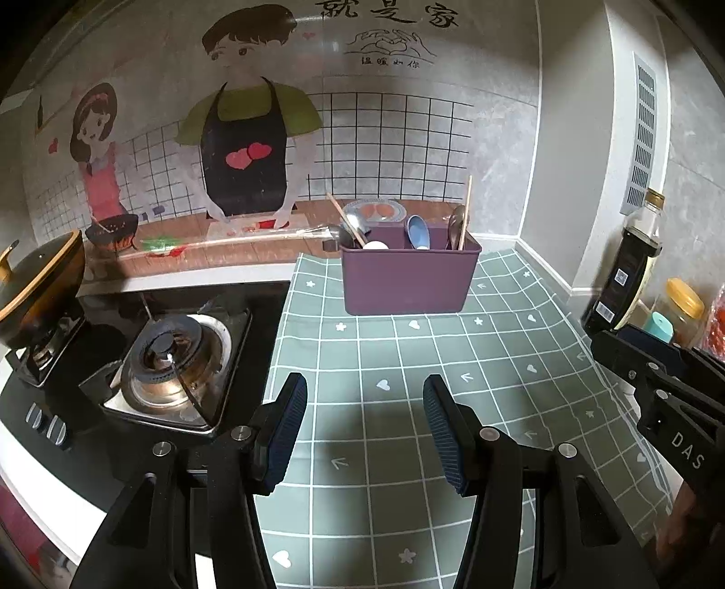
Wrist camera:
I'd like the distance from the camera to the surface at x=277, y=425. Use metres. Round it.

I'd say 0.08m.

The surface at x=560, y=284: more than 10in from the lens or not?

Yes

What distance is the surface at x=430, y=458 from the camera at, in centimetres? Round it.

Roughly 23cm.

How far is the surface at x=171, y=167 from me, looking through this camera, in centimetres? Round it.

Somewhere near 39cm.

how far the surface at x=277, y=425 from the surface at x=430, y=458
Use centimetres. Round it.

Around 21cm.

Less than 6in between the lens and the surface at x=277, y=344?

No

